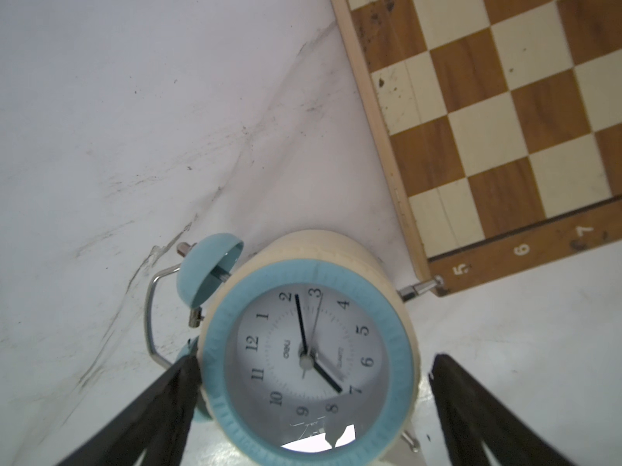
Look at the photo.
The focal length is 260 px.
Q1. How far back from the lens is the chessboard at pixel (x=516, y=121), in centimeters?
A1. It's roughly 10.9 cm from the lens.

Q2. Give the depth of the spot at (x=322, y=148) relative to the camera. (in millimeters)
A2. 143 mm.

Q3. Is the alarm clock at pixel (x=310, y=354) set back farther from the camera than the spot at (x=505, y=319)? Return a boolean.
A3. false

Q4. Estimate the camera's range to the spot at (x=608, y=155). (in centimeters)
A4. The spot at (x=608, y=155) sits about 10.7 cm away.

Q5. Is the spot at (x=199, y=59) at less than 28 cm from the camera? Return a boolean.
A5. true

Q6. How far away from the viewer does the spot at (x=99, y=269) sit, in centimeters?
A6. 15.6 cm.

